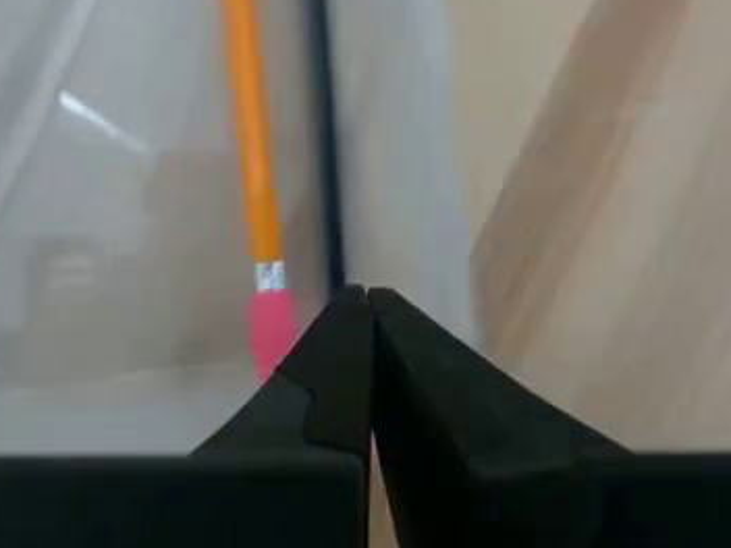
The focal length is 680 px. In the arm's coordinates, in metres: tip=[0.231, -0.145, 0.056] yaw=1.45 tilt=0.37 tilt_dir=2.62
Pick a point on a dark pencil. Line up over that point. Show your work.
Dark pencil: at (318, 52)
Going straight down, the gripper lands at: (313, 277)
Gap right in the picture ≈ 0.001 m
Gap up in the picture ≈ 0.057 m
Picture right, in the arm's axes = (cos(yaw), sin(yaw)) = (cos(1.45), sin(1.45)) = (0.121, 0.993)
Picture up, in the arm's axes = (-sin(yaw), cos(yaw)) = (-0.993, 0.121)
Move = gap right × picture right + gap up × picture up = 0.001 × (0.121, 0.993) + 0.057 × (-0.993, 0.121) = (-0.056, 0.008) m
New position = tip + move = (0.231, -0.145) + (-0.056, 0.008) = (0.175, -0.137) m
Length of the move = √((-0.056)² + 0.008²) = 0.057 m
Already lined up (within 0.02 m)? 0.057 ≥ 0.02, so no
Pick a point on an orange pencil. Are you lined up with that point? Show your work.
Orange pencil: at (241, 94)
Going straight down, the gripper lands at: (313, 277)
Gap right in the picture ≈ -0.019 m
Gap up in the picture ≈ 0.045 m
Picture right, in the arm's axes = (cos(yaw), sin(yaw)) = (cos(1.45), sin(1.45)) = (0.121, 0.993)
Picture up, in the arm's axes = (-sin(yaw), cos(yaw)) = (-0.993, 0.121)
Move = gap right × picture right + gap up × picture up = -0.019 × (0.121, 0.993) + 0.045 × (-0.993, 0.121) = (-0.047, -0.013) m
New position = tip + move = (0.231, -0.145) + (-0.047, -0.013) = (0.184, -0.158) m
Length of the move = √((-0.047)² + (-0.013)²) = 0.049 m
Lined up (within 0.02 m)? 0.049 ≥ 0.02, so no
